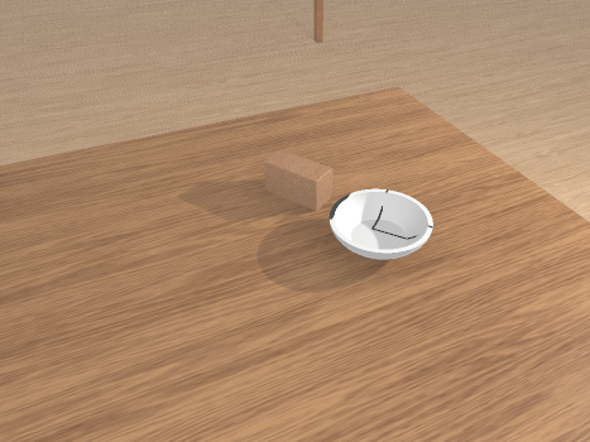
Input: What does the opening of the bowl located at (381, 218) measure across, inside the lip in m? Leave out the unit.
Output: 0.074
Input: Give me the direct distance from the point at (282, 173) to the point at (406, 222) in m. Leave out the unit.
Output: 0.116
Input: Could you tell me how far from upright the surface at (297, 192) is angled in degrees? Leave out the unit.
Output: 0
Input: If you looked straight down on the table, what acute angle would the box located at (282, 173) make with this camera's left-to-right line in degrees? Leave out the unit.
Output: 36
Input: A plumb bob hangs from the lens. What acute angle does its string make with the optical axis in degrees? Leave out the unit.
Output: 52
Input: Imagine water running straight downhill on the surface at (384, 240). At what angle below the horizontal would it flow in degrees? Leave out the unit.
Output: 0
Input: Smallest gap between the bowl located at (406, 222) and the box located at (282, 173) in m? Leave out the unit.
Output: 0.024
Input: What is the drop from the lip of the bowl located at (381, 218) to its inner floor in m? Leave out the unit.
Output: 0.019
